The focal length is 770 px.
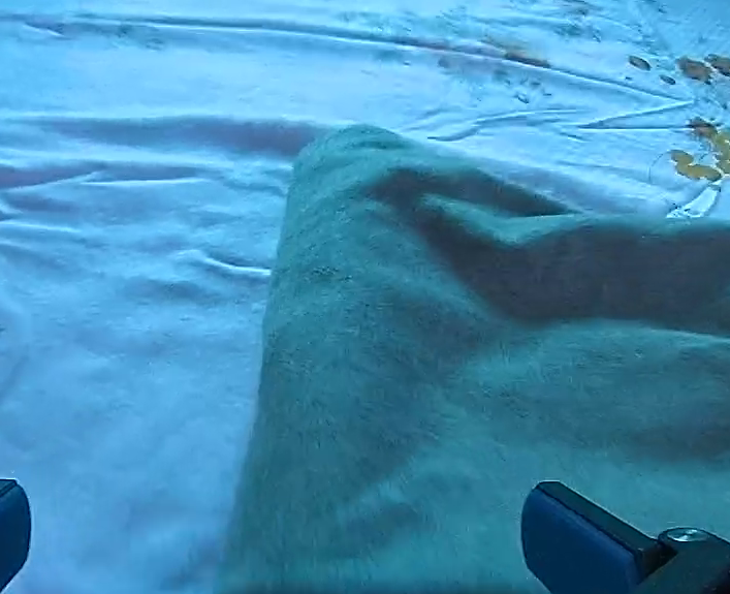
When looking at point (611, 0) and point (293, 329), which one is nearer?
point (293, 329)

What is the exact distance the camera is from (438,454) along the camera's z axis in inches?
10.10

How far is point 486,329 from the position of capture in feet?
1.002

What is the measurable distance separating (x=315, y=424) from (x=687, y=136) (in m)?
0.420

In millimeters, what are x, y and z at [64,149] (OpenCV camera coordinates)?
(-166, -83, 402)

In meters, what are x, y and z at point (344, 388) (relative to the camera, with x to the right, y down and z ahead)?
(-0.007, 0.031, 0.260)

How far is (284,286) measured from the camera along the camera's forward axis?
0.979 ft

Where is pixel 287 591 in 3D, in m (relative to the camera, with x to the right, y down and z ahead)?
(-0.021, 0.083, 0.208)

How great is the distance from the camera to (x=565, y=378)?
0.293 metres

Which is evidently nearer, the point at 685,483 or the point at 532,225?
the point at 685,483

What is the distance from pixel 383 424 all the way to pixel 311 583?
64 millimetres

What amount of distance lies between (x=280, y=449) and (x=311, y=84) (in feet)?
1.019

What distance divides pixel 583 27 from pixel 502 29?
0.323ft

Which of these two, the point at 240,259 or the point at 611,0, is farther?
the point at 611,0

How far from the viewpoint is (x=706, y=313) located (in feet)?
1.044

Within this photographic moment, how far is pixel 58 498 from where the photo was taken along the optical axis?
25.7 cm

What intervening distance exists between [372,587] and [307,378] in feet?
0.258

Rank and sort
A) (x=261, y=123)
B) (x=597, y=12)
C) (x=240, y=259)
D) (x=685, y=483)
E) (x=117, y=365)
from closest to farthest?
(x=685, y=483), (x=117, y=365), (x=240, y=259), (x=261, y=123), (x=597, y=12)

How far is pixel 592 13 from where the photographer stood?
696mm

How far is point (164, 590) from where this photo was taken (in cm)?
23.8

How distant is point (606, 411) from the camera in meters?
0.282

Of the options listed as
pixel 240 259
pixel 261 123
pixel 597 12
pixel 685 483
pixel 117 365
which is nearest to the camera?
pixel 685 483

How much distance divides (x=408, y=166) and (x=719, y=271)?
149mm
